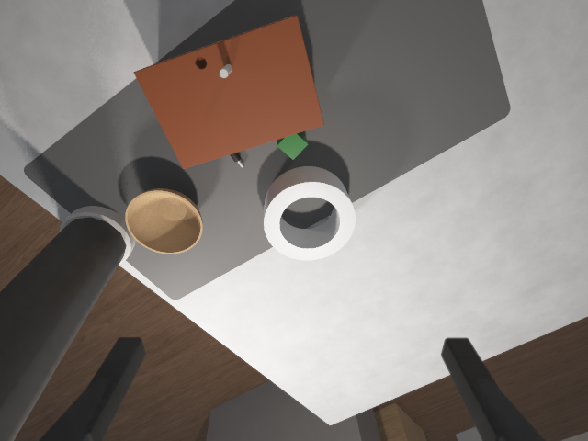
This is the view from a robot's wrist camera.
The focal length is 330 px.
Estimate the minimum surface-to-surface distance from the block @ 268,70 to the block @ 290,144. Approx. 0.3 inches
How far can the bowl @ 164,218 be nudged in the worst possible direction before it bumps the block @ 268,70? Approx. 2.0 inches
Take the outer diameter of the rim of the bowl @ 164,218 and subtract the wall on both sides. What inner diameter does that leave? Approx. 3.4 inches
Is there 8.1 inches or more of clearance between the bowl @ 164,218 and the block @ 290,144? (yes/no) No
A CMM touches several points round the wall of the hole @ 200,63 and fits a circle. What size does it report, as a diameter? Approx. 0.4 inches
